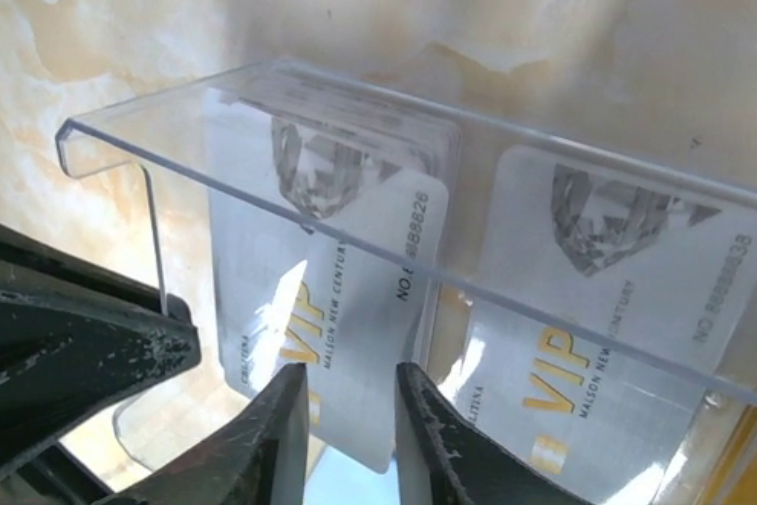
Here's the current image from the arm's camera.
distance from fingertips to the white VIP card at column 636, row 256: 6.5 centimetres
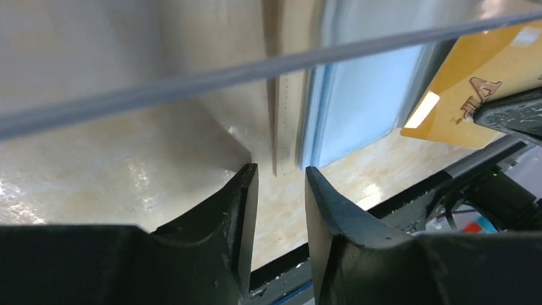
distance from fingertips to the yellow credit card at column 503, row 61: 12.2 centimetres
